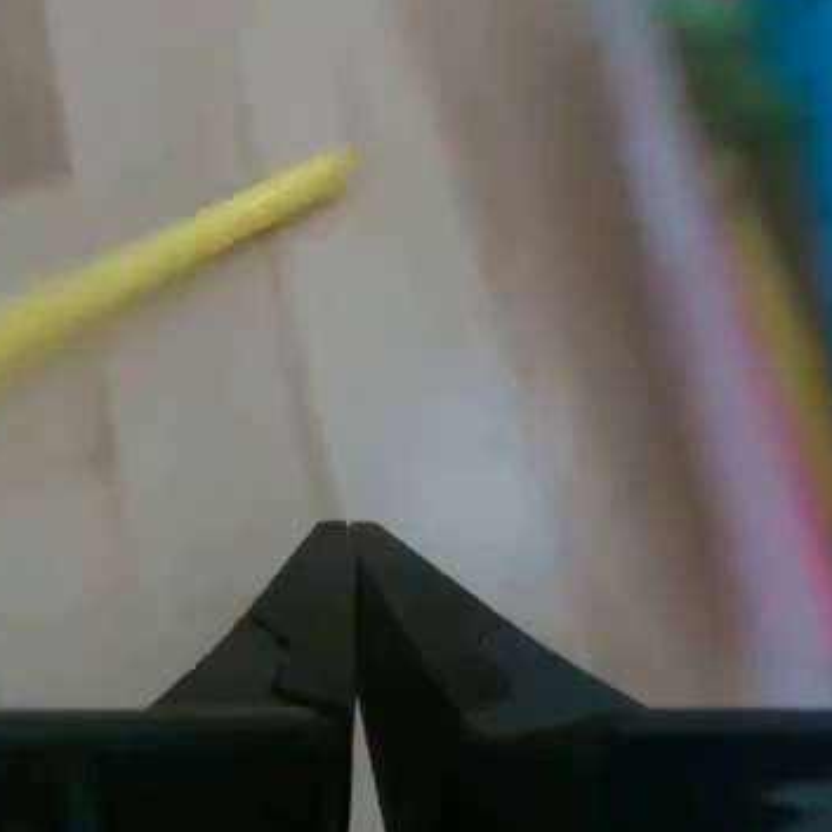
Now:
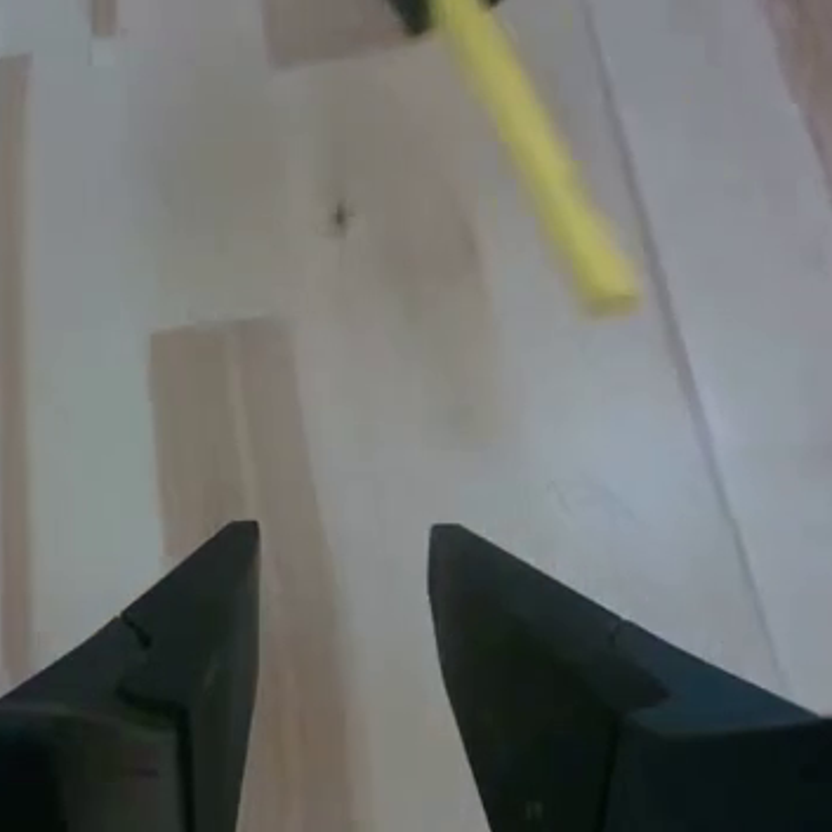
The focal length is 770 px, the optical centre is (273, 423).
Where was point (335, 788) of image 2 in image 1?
out of view
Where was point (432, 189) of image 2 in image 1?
[63, 373]
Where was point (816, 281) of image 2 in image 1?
[487, 482]
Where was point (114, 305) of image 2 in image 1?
out of view
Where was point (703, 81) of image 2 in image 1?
[373, 238]
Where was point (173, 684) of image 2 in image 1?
on the gripper
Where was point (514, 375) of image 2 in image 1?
[148, 609]
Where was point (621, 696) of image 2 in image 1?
on the gripper
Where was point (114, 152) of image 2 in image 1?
out of view
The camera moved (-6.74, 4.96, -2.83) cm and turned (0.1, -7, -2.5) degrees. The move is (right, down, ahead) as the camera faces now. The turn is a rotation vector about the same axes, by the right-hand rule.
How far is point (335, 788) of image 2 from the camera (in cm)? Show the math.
Match in image 1: out of view, so can't triangulate
Depth by eye ≈ 17.2 cm
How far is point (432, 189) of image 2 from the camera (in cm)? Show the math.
Match in image 1: (63, 373)
Lens distortion: small
Corrected for the turn = (63, 373) rotated by (-0.1, 7, 2.5) degrees = (164, 369)
Shift in x = 164 − 432 = -268 px
Pixels from centre = 164 − 273 = -109 px
Depth = (focal length × move right − pixels from centre × move ahead) ÷ shift = (770 × (-6.74) − (-109) × (-2.83)) ÷ (-268) = (-5189.8 − 308.47) ÷ (-268) = -5498.27 ÷ (-268) = 20.5 cm
